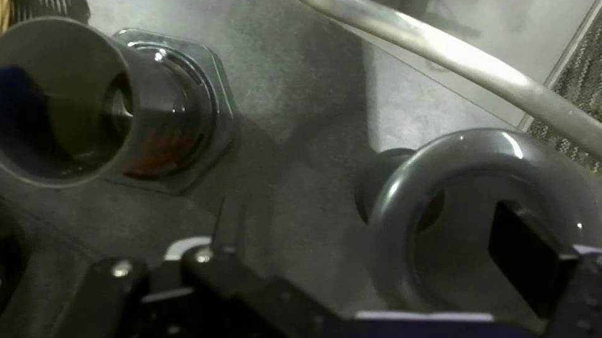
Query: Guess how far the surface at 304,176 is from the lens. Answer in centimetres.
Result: 29.3
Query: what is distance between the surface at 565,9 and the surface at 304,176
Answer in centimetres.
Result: 117.2
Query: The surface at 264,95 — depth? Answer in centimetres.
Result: 28.8
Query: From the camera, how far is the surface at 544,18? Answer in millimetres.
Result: 1171
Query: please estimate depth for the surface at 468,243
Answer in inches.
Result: 11.7
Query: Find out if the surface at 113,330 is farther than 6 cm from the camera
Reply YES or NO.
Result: YES
